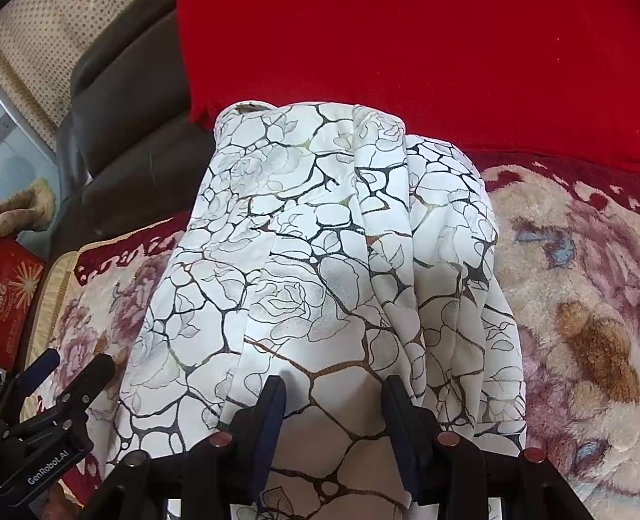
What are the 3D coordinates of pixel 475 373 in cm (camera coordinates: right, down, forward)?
(6.7, 4.7, 10.8)

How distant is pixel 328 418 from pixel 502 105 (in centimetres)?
36.6

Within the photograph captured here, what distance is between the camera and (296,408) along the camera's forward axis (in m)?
0.102

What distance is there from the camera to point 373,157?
16.9cm

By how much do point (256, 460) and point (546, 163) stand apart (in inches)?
13.67

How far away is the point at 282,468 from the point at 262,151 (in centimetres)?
20.3

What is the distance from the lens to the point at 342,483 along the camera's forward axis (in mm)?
83

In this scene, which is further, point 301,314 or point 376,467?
point 301,314

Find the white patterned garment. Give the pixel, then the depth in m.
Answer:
[326,265], 0.143 m

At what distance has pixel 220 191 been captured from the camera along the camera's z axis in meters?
0.216

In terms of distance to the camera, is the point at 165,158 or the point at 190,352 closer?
the point at 190,352

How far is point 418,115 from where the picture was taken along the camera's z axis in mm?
302

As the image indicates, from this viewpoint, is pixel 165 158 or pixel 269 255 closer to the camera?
pixel 269 255

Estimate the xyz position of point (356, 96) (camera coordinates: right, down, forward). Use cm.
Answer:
(4.1, -19.7, 31.2)

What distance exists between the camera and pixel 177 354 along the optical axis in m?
0.137

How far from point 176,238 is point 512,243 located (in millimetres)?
396

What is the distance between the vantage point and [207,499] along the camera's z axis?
46 mm

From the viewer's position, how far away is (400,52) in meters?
0.266
